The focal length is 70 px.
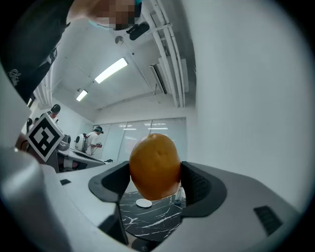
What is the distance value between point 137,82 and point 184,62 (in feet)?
5.573

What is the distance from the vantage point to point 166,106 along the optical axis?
2.461 metres

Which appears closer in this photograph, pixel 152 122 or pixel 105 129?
pixel 152 122

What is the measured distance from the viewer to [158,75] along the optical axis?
1564mm

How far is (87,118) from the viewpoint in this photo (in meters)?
3.514

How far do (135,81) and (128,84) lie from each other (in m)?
0.305

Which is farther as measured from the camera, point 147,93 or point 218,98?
point 147,93

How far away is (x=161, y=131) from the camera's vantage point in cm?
216.9

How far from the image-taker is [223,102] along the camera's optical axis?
0.437 meters

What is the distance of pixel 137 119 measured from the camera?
2.684 metres

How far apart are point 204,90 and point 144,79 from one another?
198.1 centimetres

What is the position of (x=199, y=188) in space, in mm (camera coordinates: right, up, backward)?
(35, -51, -47)

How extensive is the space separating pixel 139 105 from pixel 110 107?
2.222 meters

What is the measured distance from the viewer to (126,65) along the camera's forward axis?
177.6 cm

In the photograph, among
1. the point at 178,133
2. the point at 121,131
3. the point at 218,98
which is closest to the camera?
the point at 218,98

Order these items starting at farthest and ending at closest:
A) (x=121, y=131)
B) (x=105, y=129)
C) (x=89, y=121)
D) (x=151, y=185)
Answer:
(x=89, y=121)
(x=105, y=129)
(x=121, y=131)
(x=151, y=185)

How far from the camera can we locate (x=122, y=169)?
0.225ft

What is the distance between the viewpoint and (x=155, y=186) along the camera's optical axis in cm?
6.5

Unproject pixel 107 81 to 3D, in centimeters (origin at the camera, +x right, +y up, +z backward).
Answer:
(-188.8, 166.6, -228.4)

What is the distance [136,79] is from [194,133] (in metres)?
2.427

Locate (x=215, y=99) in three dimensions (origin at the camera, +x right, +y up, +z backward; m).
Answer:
(0.533, 0.239, -0.572)

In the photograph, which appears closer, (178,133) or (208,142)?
(208,142)

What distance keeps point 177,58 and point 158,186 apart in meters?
1.622
